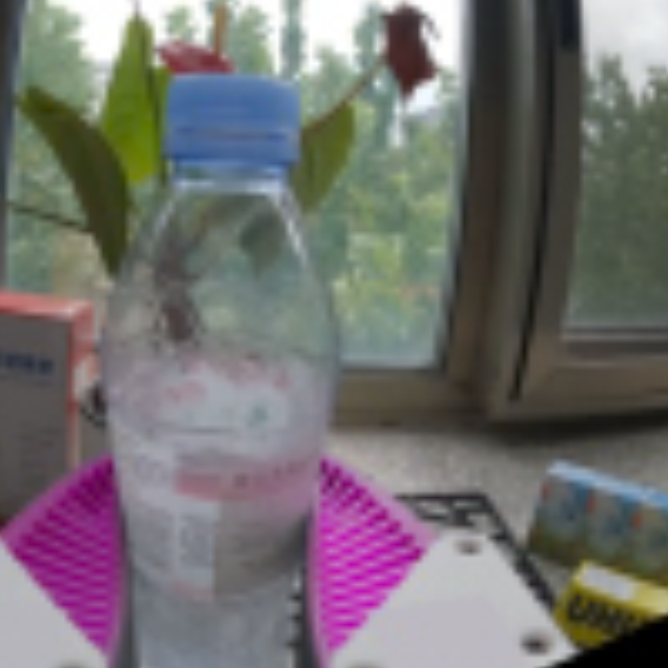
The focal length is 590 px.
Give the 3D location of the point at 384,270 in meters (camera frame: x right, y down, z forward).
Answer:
(0.070, -0.085, 0.804)

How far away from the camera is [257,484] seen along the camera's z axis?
0.108 metres

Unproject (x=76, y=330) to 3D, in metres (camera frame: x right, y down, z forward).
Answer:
(-0.191, 0.002, 0.410)

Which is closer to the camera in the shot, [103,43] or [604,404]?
[103,43]

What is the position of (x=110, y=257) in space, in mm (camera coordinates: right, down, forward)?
(-151, -50, 374)

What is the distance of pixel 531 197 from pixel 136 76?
498 mm

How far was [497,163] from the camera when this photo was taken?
2.485 feet

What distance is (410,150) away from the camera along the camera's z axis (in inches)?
30.07

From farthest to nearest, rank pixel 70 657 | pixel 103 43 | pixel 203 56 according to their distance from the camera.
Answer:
1. pixel 103 43
2. pixel 203 56
3. pixel 70 657

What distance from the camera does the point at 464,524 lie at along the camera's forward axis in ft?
1.885

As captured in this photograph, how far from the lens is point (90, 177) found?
1.129ft

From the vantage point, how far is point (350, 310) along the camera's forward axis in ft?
2.663

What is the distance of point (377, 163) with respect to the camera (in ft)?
2.492

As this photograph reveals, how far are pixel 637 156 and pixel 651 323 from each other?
0.284m

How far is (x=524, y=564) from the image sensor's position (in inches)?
19.78

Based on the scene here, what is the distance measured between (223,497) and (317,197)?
0.358 meters

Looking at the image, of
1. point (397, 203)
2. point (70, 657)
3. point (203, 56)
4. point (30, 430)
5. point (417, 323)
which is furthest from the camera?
point (417, 323)

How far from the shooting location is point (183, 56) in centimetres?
33.8

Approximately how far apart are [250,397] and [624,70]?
3.021 feet

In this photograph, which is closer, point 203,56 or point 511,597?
point 511,597

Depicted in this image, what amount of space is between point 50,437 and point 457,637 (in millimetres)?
414

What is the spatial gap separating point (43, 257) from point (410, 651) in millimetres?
748

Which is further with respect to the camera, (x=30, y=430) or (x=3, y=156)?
(x=3, y=156)
